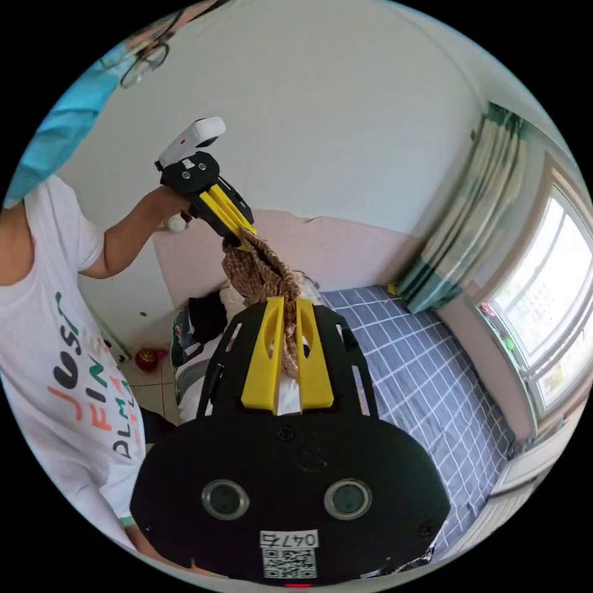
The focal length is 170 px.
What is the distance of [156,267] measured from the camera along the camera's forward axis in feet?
2.440

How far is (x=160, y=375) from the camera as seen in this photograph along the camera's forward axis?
3.641 feet

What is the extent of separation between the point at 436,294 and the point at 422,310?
0.711 ft

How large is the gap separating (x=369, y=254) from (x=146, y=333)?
1.864 metres

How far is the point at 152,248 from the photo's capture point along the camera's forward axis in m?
0.664

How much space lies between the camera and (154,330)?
1053mm

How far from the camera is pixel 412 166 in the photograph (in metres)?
0.754

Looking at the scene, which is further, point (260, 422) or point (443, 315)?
point (443, 315)

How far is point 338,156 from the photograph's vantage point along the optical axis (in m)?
0.646

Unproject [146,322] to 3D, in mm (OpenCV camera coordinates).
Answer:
(-1099, 165, 967)

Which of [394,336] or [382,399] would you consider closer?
[382,399]

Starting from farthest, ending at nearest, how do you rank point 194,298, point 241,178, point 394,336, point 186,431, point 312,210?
1. point 394,336
2. point 194,298
3. point 312,210
4. point 241,178
5. point 186,431

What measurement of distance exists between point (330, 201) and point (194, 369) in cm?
104.0

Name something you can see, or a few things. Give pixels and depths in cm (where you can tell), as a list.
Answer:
- shirt (68, 370)
- pants (256, 275)
- bed (419, 383): 95.8 cm

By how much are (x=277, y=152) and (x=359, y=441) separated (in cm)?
84.7

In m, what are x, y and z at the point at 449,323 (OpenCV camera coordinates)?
(1.559, 0.253, 1.366)

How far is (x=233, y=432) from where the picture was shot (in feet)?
0.143

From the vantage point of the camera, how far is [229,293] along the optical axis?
95.0cm
